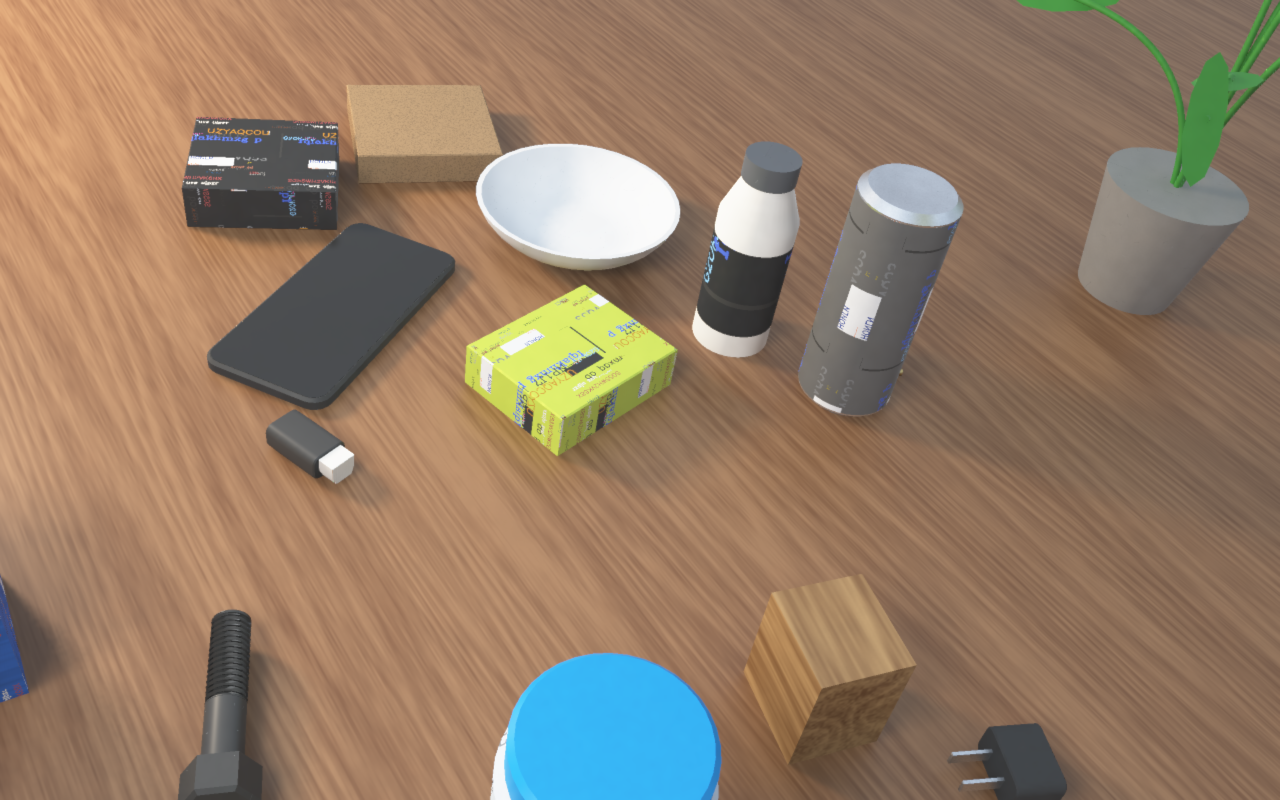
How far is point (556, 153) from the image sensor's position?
2.456 ft

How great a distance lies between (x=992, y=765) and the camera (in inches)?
18.84

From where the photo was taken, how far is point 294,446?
1.787 feet

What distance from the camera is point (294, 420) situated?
55.5 centimetres

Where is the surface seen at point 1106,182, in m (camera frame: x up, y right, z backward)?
(0.137, 0.294, -0.725)

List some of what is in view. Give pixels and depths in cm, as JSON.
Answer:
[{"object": "box", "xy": [262, 174], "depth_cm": 67.8}]

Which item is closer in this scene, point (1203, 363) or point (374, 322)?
point (374, 322)

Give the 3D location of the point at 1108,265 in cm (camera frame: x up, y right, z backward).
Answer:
(8.6, 30.1, -73.9)

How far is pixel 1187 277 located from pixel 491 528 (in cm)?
47.9

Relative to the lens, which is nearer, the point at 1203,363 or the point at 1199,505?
the point at 1199,505

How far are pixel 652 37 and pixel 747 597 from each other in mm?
572

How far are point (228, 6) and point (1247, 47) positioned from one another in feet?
2.324

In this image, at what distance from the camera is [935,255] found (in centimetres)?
56.4

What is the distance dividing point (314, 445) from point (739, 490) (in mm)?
210

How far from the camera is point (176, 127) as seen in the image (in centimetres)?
75.2

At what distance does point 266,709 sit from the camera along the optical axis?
0.458 meters

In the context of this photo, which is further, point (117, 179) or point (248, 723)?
point (117, 179)

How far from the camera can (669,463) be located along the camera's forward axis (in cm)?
59.1
